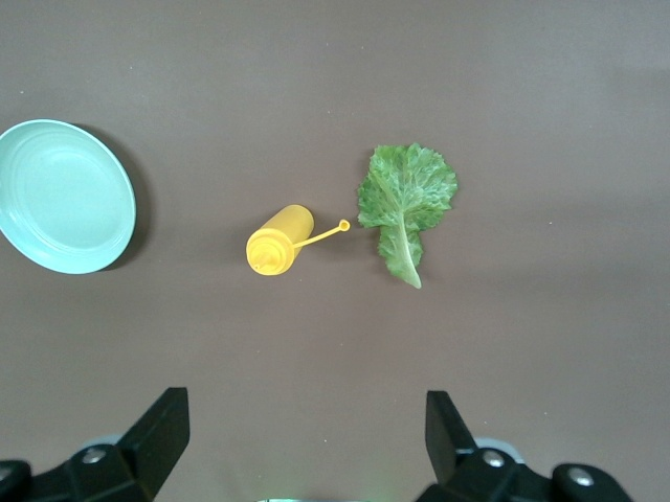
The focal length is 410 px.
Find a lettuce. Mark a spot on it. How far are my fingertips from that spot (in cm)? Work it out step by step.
Where the fingertips would meet: pixel (310, 400), depth ≈ 16.4 cm
Lettuce: pixel (408, 187), depth ≈ 48.1 cm
Ahead = object depth - fingertip depth = 48.1 - 16.4 = 31.7 cm
Right of the fingertips ≈ 9.5 cm
Down from the fingertips ≈ -13.7 cm
Distance = sqrt(ahead^2 + right^2 + down^2) = sqrt(31.7^2 + 9.5^2 + (-13.7)^2) = 35.8 cm
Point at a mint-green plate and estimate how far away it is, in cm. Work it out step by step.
Pixel: (66, 188)
Edges: (68, 123), (68, 272)
Span in the image = 272 - 123 = 149 px
Actual span ≈ 19.5 cm
Depth = focal length * actual span / span in the image = 410 * 19.5 / 149 = 53.7 cm
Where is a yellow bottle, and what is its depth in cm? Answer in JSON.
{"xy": [275, 245], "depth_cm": 37.6}
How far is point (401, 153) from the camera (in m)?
0.481
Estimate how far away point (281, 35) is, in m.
0.461
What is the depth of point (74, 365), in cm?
61.6
